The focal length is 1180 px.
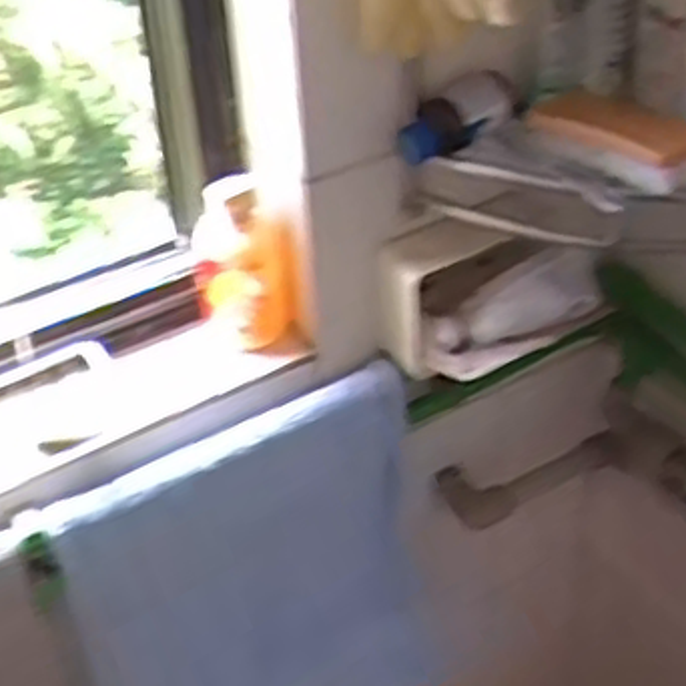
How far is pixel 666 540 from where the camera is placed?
132.7 cm

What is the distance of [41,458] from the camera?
0.91m

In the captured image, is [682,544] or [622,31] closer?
[622,31]

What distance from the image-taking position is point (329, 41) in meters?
0.81

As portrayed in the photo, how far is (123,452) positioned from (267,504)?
0.451 ft

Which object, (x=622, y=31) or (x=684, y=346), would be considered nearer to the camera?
(x=622, y=31)

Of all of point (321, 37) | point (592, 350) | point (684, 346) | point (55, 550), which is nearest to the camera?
point (321, 37)

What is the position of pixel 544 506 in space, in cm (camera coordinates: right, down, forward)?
(23.9, 19.2, 139.3)

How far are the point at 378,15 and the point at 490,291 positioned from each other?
0.28 metres

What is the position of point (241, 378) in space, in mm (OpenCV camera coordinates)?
(-80, 27, 956)

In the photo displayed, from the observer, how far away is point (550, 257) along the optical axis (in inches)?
37.71

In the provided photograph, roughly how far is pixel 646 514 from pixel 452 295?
1.458ft

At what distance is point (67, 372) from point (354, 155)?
284 millimetres

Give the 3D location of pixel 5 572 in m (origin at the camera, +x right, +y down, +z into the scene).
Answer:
(-0.241, 0.163, 0.879)

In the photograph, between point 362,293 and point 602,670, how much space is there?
0.70 meters

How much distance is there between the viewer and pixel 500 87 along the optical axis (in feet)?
2.87

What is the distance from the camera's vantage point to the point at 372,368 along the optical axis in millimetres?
971

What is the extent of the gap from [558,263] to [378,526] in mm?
308

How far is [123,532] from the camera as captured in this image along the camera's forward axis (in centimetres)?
91.7

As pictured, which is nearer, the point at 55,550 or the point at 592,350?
the point at 55,550

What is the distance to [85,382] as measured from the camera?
944 mm

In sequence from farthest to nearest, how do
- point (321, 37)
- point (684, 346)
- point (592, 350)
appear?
1. point (592, 350)
2. point (684, 346)
3. point (321, 37)

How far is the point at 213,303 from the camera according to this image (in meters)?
0.96
